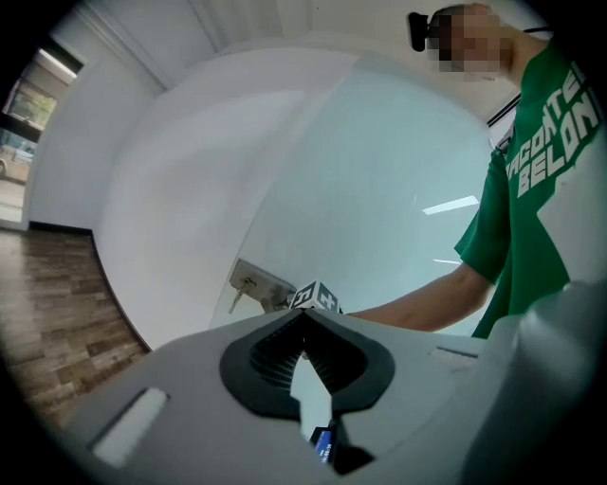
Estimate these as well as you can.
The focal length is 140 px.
What distance separates pixel (215,190) from the camera? Use cm. Number only.
=> 34.2
Tell me the distance from the camera to pixel (216,270). Use cm. Number only.
=> 36.0
Length of the straight line joining pixel (215,190) and pixel (201,238)? Use cm. Number only.
=> 13.6
How far are pixel (341,157) and pixel (358,219) from each other? Use cm. Number only.
=> 18.3
What distance separates pixel (358,219) from the camera? Use cm. Number only.
=> 36.3
From where this photo was taken, how far away is pixel (361,176)? Use cm. Number only.
=> 36.4
Are the camera and pixel (427,224) separated by more than 20 cm?
=> Yes.
